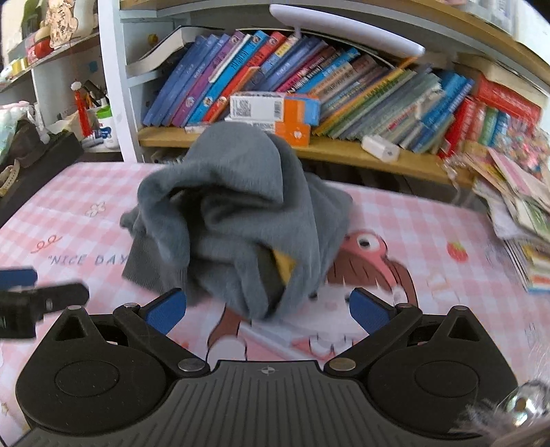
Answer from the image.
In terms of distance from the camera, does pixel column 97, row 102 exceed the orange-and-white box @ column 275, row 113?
yes
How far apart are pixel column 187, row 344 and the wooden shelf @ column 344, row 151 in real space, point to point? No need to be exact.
37 cm
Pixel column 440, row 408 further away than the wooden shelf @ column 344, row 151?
no
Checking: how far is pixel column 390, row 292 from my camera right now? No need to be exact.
24 cm
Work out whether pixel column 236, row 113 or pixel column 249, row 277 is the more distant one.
pixel column 236, row 113
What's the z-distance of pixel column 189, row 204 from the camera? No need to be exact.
22 cm
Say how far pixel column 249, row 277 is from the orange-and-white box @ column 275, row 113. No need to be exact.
29 cm
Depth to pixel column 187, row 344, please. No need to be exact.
20 cm
